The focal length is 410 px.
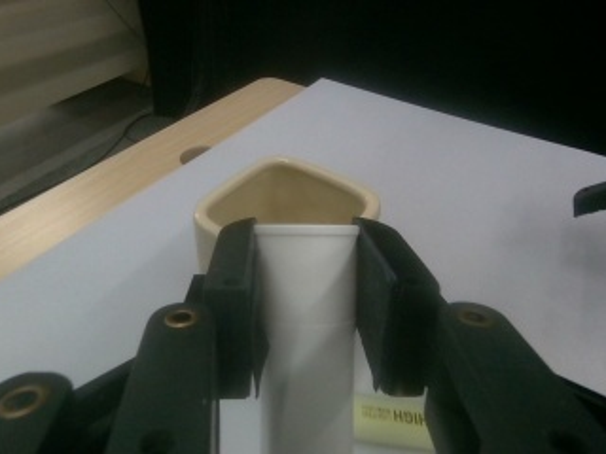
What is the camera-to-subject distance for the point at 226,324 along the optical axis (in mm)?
73

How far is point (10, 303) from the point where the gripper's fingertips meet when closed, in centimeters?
27.0

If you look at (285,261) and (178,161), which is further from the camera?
(178,161)

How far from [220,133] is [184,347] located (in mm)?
491

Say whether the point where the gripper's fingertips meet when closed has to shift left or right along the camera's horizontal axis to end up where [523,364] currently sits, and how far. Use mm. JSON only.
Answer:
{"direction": "right", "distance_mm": 33}

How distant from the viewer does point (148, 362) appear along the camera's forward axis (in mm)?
58

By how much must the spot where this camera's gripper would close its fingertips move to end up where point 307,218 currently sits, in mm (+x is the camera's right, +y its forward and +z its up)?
(3, 151, 13)

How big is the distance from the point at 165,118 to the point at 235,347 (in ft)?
6.47

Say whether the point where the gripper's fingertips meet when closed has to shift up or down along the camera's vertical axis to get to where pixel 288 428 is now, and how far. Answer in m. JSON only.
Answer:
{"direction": "down", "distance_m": 0.038}

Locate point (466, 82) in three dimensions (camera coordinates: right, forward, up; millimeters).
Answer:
(308, 808, 275)

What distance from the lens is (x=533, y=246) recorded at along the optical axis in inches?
14.71

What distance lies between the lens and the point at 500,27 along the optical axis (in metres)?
0.73

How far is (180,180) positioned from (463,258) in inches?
10.63

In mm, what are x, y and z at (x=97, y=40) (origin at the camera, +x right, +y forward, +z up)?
(-791, 1507, 718)

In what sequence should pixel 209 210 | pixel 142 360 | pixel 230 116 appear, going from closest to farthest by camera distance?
pixel 142 360 → pixel 209 210 → pixel 230 116

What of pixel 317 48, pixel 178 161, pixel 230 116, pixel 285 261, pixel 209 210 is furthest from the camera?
pixel 317 48

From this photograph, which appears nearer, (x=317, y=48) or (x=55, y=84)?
(x=317, y=48)

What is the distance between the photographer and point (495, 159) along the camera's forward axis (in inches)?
18.83

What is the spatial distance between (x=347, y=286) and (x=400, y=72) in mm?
884

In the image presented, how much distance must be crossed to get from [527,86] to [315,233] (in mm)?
800

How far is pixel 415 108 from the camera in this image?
22.08 inches

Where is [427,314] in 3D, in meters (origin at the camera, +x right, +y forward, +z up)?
(0.022, 0.076, -0.016)

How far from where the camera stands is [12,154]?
1.57 meters

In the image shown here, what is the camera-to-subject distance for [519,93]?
0.76m

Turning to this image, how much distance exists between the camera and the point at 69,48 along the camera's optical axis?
1.41m
